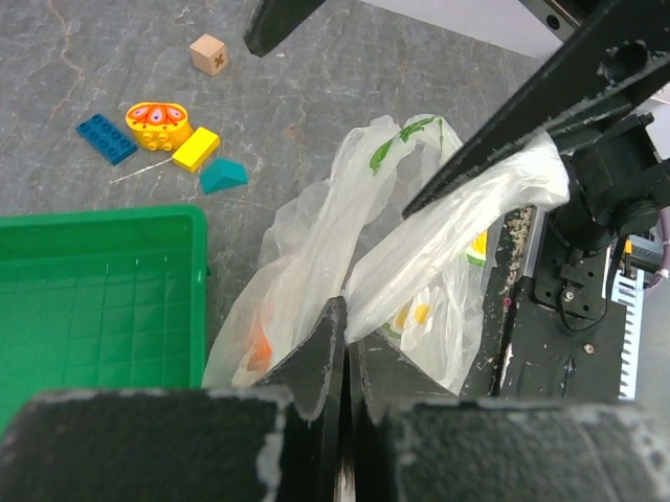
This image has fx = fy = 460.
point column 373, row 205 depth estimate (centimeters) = 20
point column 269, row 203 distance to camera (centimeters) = 49
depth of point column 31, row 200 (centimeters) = 48
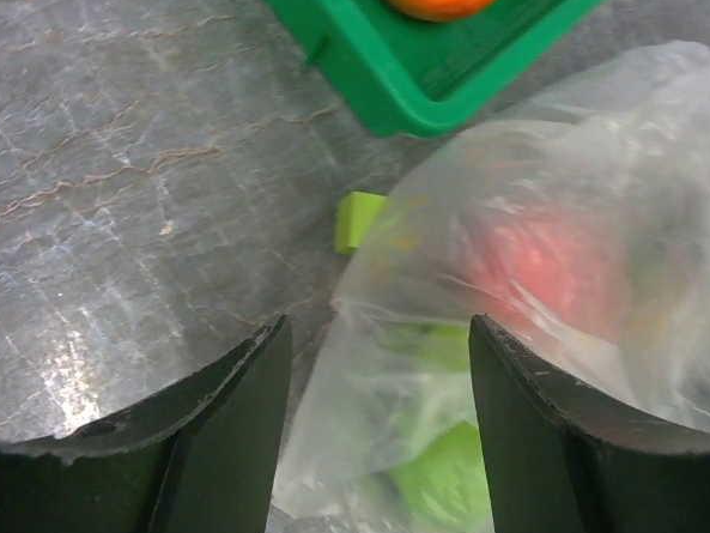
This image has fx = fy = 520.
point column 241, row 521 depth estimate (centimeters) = 10
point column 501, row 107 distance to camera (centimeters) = 28
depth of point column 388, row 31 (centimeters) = 26
